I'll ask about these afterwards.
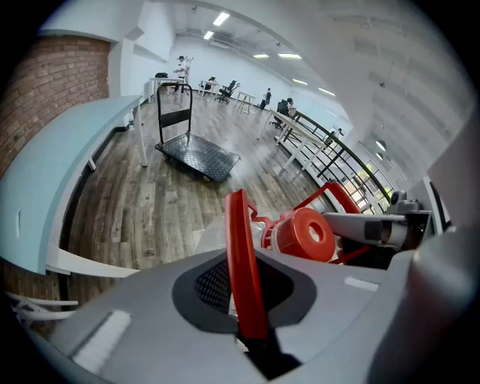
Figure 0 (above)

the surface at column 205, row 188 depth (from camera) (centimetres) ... 116
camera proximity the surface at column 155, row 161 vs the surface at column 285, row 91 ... surface at column 155, row 161
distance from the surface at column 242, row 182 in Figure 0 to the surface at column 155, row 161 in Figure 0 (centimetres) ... 108
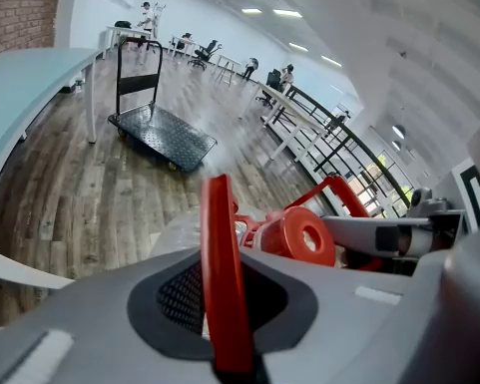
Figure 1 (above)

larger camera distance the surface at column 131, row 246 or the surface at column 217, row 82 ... surface at column 217, row 82
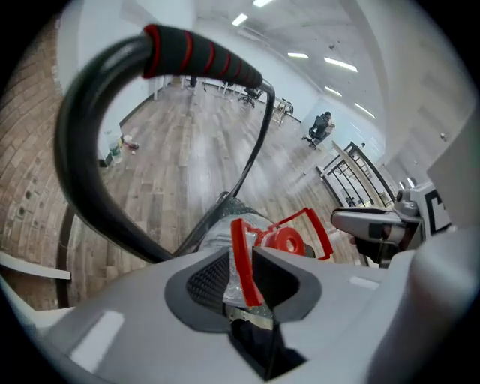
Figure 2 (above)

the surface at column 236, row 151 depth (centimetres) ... 144
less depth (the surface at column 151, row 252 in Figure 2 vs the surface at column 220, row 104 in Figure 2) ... surface at column 151, row 252 in Figure 2
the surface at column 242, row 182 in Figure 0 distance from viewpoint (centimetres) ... 140
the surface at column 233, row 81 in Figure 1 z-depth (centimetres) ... 464
